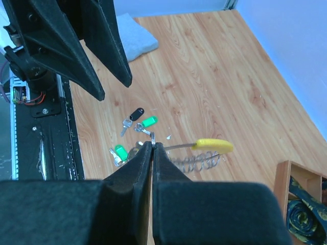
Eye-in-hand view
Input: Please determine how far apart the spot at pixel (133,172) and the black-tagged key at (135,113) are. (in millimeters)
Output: Approximately 468 millimeters.
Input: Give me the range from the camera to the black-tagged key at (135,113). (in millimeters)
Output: Approximately 550 millimeters.
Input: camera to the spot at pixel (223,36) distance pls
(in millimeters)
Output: Approximately 760 millimeters.
